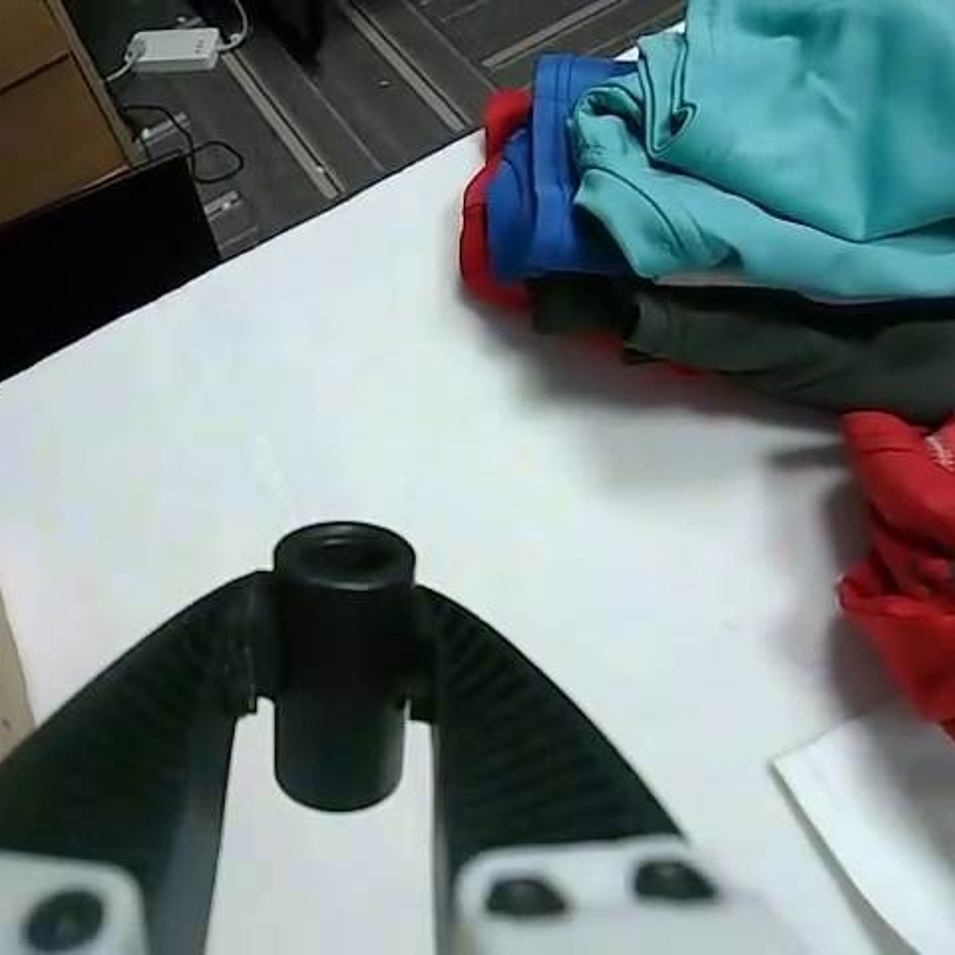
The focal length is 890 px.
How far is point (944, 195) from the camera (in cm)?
32.4
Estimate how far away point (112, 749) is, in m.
0.099
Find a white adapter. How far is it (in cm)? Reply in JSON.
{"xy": [156, 50], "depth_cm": 165.4}
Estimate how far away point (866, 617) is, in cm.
29.6
